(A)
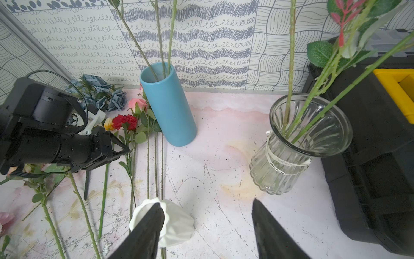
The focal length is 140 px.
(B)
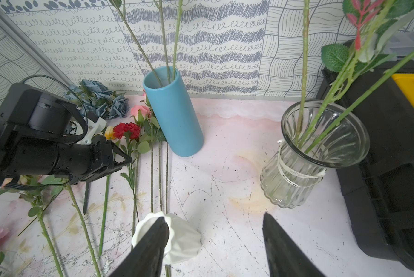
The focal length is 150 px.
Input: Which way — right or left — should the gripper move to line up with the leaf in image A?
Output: right
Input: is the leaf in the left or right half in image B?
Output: right
